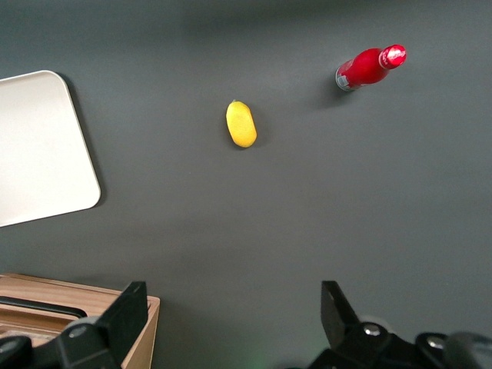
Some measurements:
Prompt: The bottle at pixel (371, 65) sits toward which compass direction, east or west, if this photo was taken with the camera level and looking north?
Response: east

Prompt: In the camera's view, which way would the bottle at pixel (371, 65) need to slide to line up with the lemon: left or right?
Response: left

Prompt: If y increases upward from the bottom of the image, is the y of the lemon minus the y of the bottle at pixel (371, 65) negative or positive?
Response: negative

